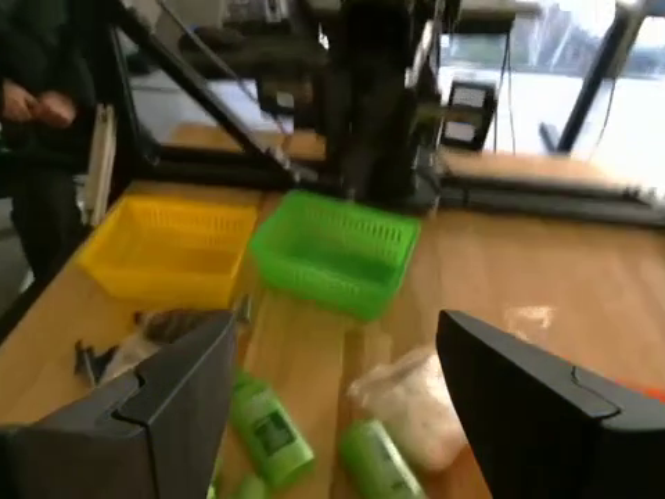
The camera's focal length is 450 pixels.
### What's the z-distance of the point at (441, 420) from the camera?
0.344 m

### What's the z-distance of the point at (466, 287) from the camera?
0.492 m

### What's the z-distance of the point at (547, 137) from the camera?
2.637 m

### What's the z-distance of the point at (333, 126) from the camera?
0.314 m

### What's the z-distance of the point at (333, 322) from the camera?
0.440 m

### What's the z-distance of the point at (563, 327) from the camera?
0.458 m

